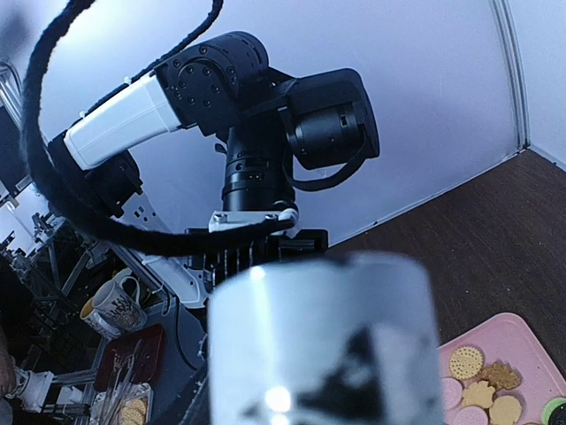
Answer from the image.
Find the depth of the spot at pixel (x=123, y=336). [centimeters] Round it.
67 centimeters.
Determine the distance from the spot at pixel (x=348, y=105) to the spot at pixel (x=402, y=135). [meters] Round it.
0.43 meters.
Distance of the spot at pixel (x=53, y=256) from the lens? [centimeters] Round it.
274 centimeters.
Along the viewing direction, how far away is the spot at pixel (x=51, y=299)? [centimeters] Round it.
245 centimeters.
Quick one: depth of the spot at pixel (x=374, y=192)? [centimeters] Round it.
63 centimeters.
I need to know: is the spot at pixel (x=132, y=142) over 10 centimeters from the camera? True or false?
True.
